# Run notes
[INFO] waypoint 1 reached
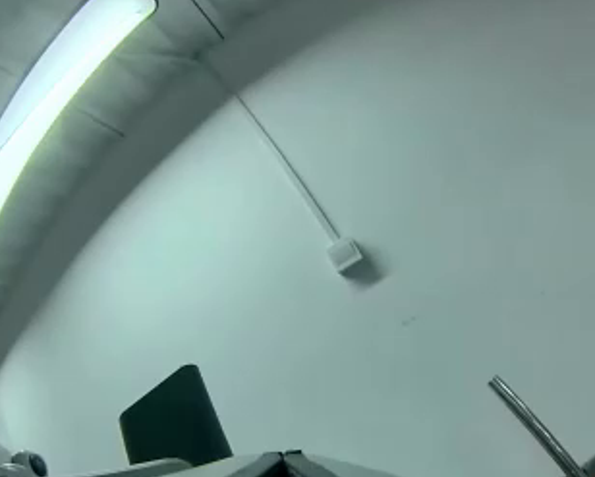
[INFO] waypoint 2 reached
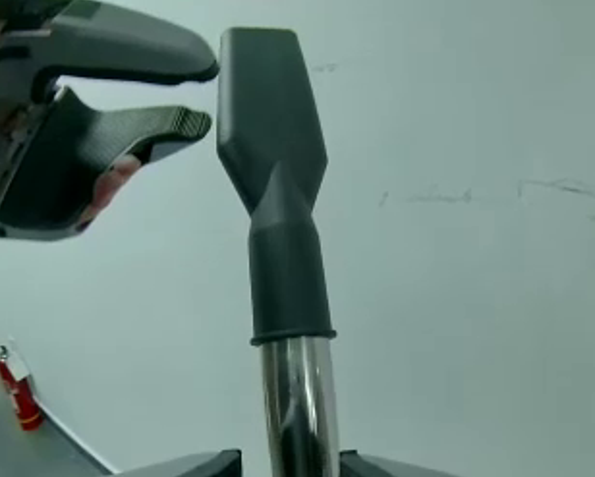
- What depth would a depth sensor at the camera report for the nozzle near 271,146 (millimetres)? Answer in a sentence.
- That's 129 millimeters.
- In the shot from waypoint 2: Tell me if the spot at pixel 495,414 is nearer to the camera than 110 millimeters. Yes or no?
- no
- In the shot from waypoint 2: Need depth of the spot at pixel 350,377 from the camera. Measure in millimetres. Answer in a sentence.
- I'd estimate 337 millimeters.
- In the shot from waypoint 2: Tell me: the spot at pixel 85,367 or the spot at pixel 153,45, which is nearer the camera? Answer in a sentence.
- The spot at pixel 153,45 is closest.
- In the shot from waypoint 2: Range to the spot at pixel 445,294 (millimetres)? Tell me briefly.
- 288 millimeters or so.
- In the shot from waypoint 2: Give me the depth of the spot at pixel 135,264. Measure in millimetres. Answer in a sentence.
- It's about 483 millimeters away.
